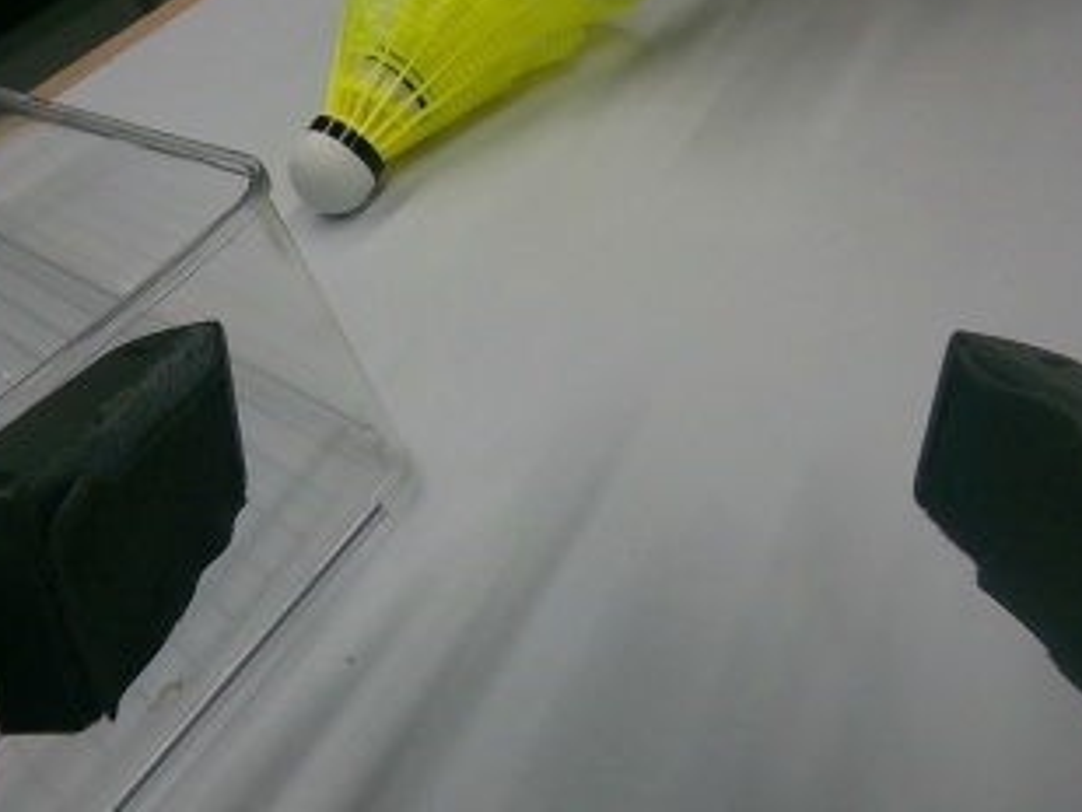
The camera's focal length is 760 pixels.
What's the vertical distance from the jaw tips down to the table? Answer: 1.9 inches
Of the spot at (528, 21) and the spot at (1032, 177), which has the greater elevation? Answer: the spot at (528, 21)
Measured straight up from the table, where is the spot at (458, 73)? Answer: 1.0 inches
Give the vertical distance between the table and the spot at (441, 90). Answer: 0.9 inches
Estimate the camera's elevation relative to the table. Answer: 5.3 inches
